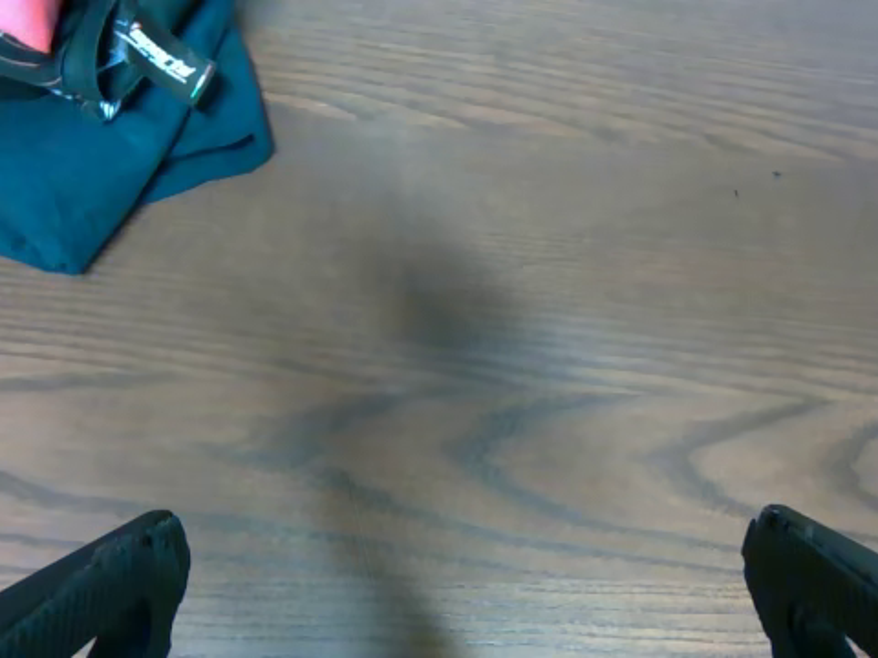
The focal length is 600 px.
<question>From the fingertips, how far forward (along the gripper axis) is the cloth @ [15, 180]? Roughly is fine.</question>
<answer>around 8 in</answer>
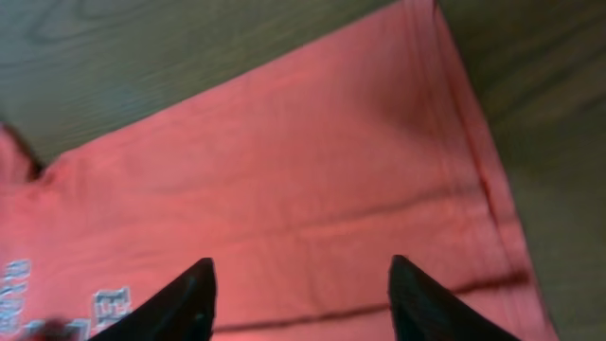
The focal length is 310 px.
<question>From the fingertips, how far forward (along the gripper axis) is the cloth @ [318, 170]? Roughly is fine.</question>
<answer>around 6 in</answer>
